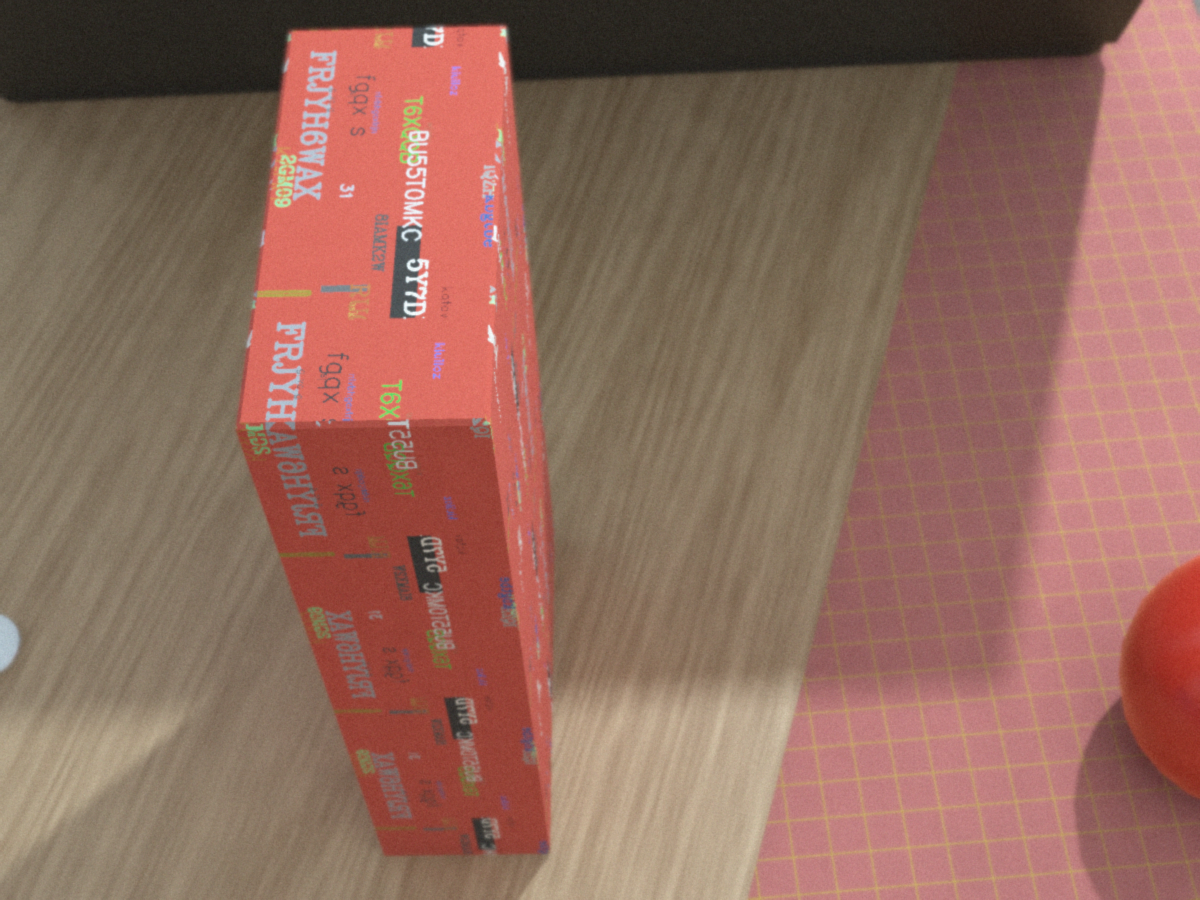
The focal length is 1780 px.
Work out how far point 802,487 is from the camera's viewpoint. Use cm. Tell me briefly.

Around 46.6 centimeters.

Work out how far the box @ 410,428 is from the camera's viewpoint. Use cm. Tell me briefly.

Around 26.8 centimeters.

Work out how far point 796,686 is from the camera's viewpoint. Use cm. Tell me briefly.

Around 43.4 centimeters.

